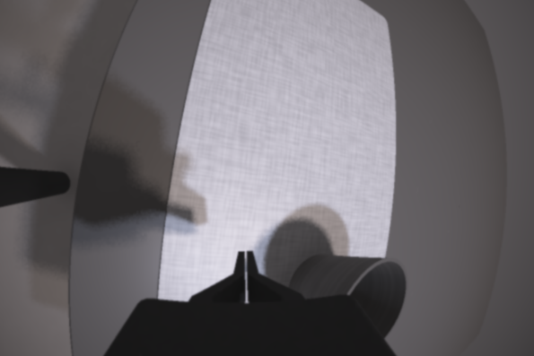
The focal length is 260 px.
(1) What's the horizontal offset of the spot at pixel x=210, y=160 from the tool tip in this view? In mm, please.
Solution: 27 mm to the left
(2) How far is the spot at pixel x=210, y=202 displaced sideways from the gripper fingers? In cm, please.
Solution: 2.7 cm to the left
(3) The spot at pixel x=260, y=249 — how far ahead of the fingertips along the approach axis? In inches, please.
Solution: roughly 2.5 in
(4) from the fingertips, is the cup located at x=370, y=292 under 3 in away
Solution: no
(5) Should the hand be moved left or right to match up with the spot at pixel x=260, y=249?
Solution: right
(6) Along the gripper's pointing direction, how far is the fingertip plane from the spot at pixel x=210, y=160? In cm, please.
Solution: roughly 5.7 cm
